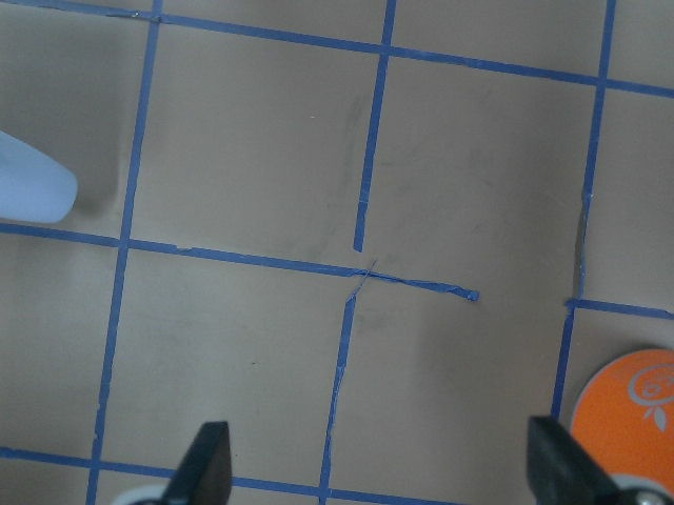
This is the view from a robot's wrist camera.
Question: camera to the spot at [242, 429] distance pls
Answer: About 51.8 centimeters

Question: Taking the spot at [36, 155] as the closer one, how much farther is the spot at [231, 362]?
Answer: About 9.7 centimeters

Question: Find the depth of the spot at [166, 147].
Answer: About 51.0 centimeters

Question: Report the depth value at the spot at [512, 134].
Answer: About 51.8 centimeters

